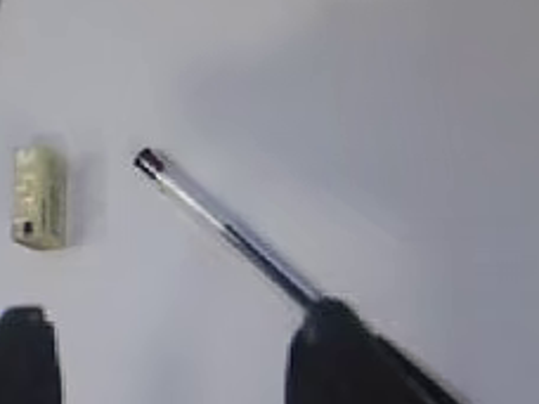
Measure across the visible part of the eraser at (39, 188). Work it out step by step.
True size ~ 3.6 cm
Opposite edges: (39, 142), (39, 249)
Apparent size = 249 - 142 = 107 px
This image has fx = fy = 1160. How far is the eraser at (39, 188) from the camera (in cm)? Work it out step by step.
Depth = focal length * true size / apparent size = 1160 * 3.6 / 107 = 39.0 cm
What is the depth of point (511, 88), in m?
0.376
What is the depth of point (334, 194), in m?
0.382
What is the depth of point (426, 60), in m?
0.387
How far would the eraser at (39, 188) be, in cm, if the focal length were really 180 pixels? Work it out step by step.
Depth = focal length * true size / apparent size = 180 * 3.6 / 107 = 6.1 cm
